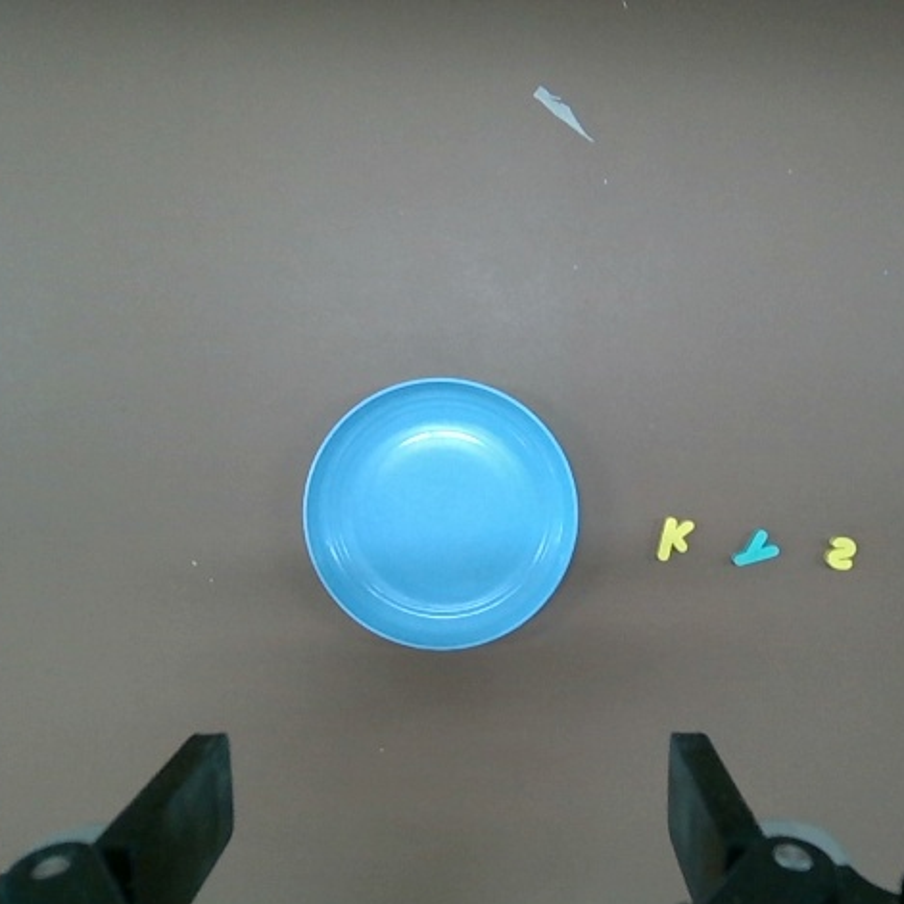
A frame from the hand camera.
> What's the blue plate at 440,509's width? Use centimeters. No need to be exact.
20
